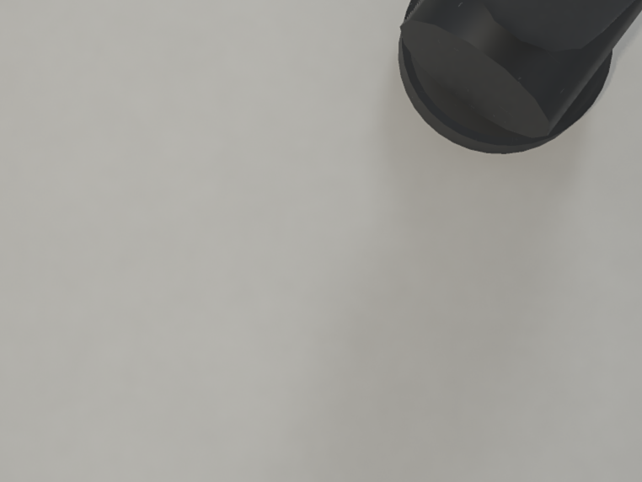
> What distance separates the point at <490, 125> from the point at <140, 400>, in centimeters? A rough figure will do. Number only.
26
> Quick one: depth of the point at <586, 272>, in centimeters? A rough figure will do. Number only.
60
> Which one is deeper in the image, the point at <436, 21> or the point at <286, 152>?
point at <286, 152>
> What depth does the camera see the point at <490, 125> at, in centimeters? A rough figure will do. Number only.
57
